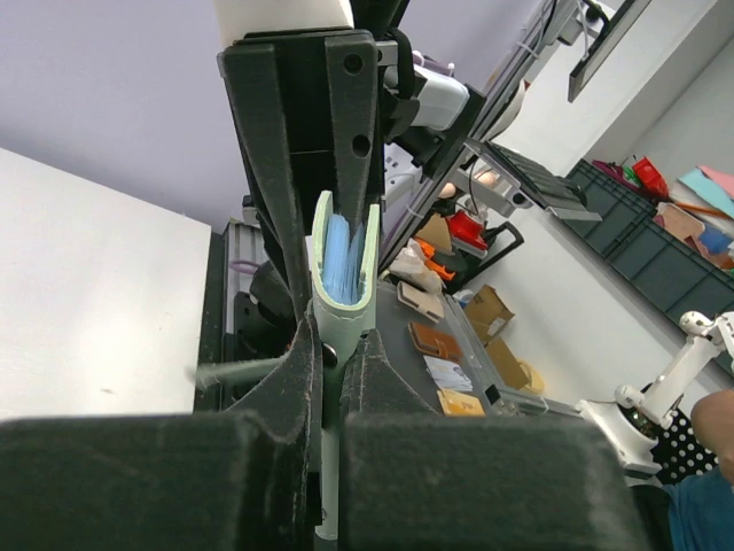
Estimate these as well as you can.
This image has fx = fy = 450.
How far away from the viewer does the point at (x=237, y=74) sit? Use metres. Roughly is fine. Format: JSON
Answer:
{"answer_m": 0.18}
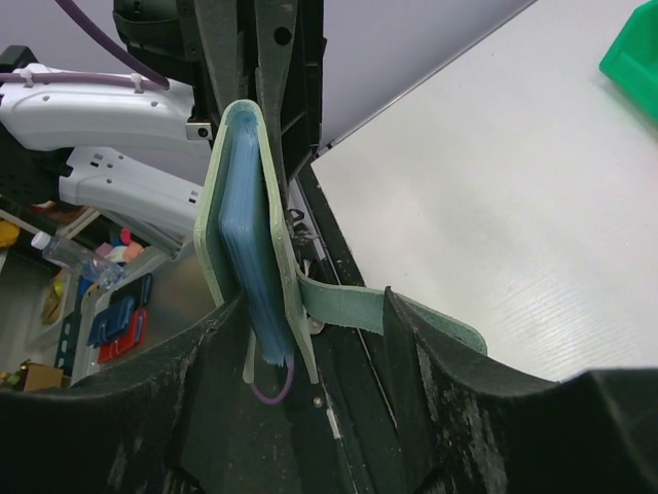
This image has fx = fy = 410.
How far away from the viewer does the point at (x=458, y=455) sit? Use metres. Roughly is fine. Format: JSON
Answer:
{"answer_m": 0.06}
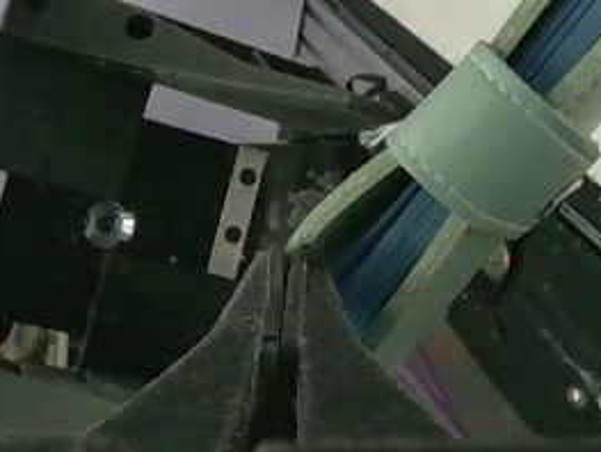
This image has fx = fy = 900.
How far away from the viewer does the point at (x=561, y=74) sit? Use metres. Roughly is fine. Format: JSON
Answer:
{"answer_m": 0.13}
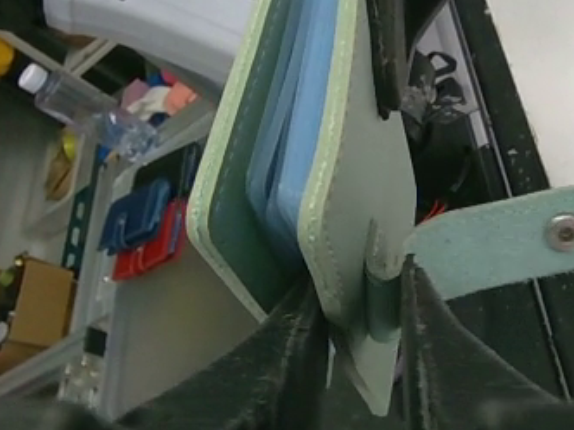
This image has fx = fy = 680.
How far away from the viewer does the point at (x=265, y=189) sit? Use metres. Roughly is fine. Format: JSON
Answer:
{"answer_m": 0.12}
